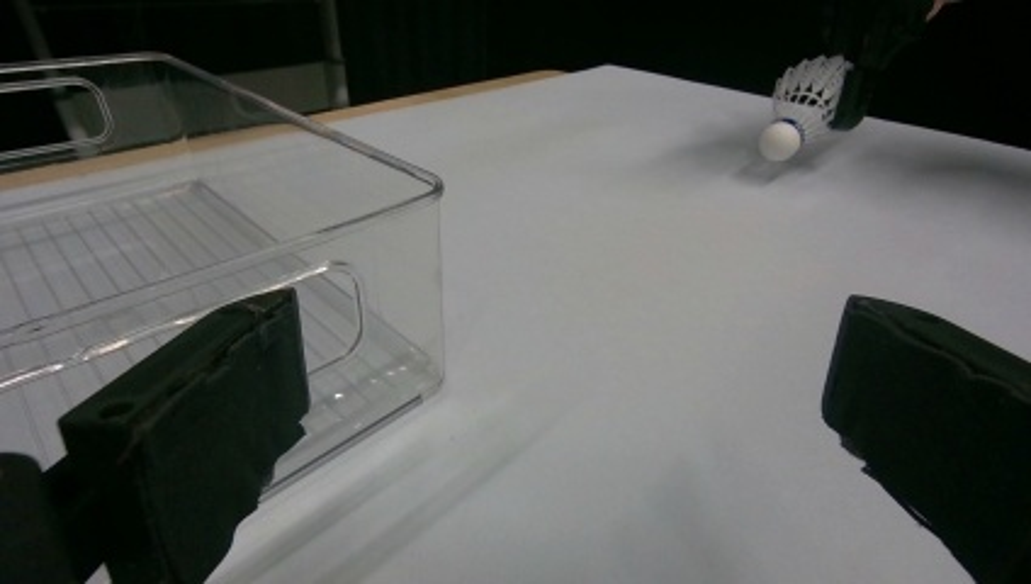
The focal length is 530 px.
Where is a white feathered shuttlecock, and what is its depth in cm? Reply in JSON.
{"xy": [806, 91], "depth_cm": 37.1}
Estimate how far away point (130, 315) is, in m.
0.107
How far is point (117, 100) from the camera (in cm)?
29.1
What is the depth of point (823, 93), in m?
0.367
